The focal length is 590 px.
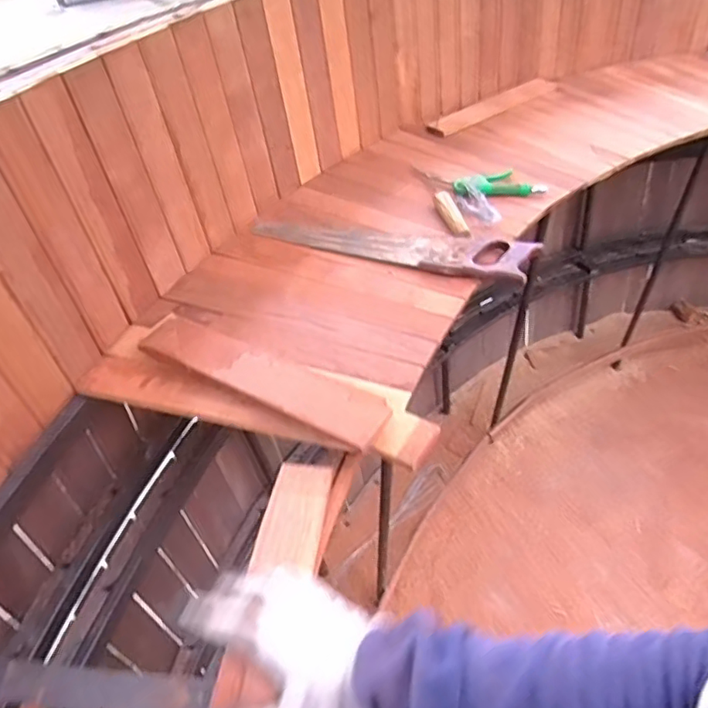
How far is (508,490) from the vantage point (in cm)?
157.6

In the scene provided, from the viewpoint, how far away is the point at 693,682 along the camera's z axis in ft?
1.113

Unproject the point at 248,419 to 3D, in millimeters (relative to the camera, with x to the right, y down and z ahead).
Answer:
(-127, 79, 706)

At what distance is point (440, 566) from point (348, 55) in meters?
1.151

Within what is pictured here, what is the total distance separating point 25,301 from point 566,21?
1426 mm

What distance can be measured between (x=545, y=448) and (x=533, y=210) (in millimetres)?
870

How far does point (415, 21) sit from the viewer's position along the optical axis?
47.96 inches

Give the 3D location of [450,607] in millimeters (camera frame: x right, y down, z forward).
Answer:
(223, 588, 1351)

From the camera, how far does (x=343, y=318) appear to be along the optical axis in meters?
0.838

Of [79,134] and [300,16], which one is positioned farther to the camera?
[300,16]

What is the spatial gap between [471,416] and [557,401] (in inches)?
10.23

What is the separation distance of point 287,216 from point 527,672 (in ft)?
2.757

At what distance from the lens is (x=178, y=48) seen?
2.717 feet

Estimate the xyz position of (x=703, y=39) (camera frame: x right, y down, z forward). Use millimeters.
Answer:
(1007, -904, 1693)

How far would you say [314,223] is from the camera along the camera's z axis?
1020 millimetres

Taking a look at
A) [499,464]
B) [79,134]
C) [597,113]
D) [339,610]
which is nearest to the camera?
[339,610]

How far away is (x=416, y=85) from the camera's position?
1.279 m

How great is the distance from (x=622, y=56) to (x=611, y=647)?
5.395 ft

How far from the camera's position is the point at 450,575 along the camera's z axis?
1405 mm

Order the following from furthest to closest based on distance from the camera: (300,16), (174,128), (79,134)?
1. (300,16)
2. (174,128)
3. (79,134)

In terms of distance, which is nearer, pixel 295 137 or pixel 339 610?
pixel 339 610

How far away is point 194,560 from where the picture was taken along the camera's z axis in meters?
1.064

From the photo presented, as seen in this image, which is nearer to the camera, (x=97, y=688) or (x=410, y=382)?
(x=97, y=688)
